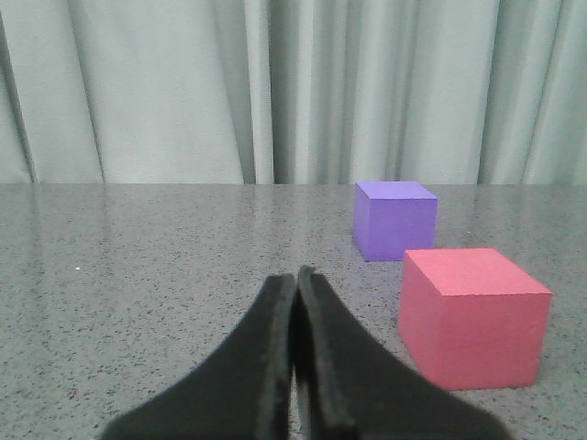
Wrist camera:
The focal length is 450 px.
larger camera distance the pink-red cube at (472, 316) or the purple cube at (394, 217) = The purple cube.
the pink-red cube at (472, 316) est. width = 8.7 centimeters.
